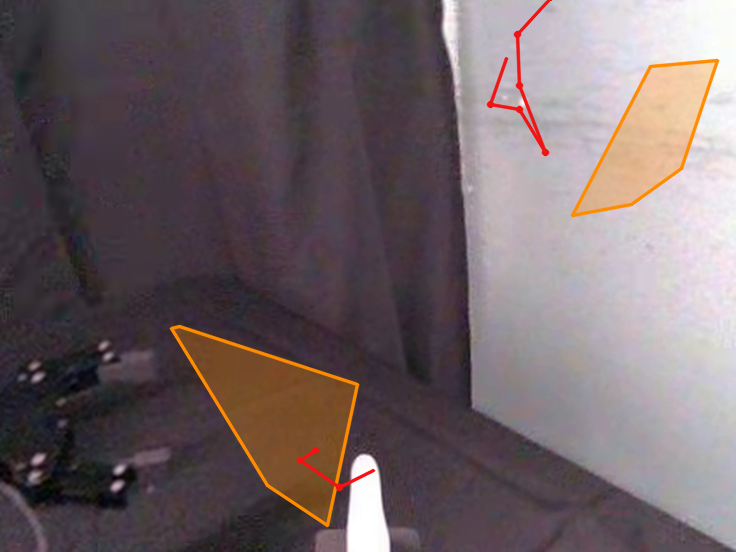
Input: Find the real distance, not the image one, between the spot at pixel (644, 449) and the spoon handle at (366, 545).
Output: Roughly 76.7 cm.
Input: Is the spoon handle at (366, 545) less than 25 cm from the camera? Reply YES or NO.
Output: YES.
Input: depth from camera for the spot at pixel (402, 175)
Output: Roughly 88.5 cm.
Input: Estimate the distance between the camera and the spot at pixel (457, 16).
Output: Roughly 83.7 cm.
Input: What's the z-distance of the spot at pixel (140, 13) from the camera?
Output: Roughly 75.1 cm.
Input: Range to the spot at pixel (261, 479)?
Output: Roughly 49.5 cm.
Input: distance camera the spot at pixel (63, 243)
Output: Roughly 79.4 cm.
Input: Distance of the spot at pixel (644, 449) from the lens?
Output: Roughly 82.2 cm.
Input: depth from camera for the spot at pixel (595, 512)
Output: Roughly 43.1 cm.
